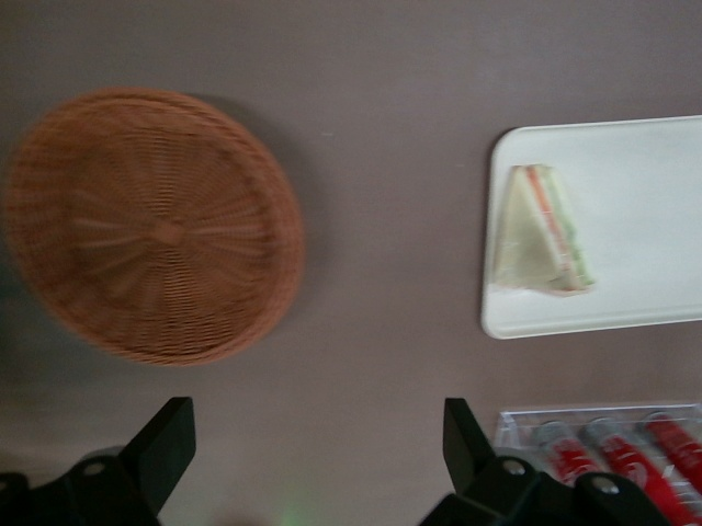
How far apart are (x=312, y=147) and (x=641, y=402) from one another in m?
0.60

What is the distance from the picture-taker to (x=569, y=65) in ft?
1.45

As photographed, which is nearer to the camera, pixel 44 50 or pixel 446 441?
pixel 446 441

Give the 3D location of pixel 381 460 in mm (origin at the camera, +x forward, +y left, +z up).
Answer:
(636, -41, -288)

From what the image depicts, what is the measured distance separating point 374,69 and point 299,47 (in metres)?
0.08

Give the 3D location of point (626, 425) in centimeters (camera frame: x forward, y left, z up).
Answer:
(62.5, -40.4, -23.2)

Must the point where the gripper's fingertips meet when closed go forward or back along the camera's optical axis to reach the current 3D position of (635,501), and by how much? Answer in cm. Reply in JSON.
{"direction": "back", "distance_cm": 7.3}

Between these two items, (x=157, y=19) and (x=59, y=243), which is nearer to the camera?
(x=157, y=19)

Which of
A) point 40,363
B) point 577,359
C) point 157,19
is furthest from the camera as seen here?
point 577,359

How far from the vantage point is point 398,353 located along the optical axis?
0.56 metres

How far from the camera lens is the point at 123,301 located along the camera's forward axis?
19.37 inches

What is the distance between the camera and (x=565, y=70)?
0.44 metres

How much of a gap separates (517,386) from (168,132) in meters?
0.55

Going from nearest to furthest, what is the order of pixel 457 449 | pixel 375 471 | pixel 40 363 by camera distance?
1. pixel 457 449
2. pixel 40 363
3. pixel 375 471

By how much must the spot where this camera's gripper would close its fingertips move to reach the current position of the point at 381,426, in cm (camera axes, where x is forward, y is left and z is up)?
(44.7, -5.1, -17.5)

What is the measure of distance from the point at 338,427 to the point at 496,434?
0.776ft

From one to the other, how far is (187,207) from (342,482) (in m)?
0.47

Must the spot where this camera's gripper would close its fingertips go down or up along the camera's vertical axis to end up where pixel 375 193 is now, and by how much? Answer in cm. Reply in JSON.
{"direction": "up", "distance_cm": 13.7}

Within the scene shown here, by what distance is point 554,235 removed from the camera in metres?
0.49

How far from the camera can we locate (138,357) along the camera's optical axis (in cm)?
47.6

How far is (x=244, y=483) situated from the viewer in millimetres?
634

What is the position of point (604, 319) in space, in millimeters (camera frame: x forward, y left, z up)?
(563, -334, -67)

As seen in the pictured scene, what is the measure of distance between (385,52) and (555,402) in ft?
1.72

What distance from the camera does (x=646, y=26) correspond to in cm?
43.3

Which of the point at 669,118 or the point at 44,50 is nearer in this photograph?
the point at 44,50

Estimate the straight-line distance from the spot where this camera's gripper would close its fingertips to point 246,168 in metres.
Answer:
0.33

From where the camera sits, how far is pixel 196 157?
43.7 centimetres
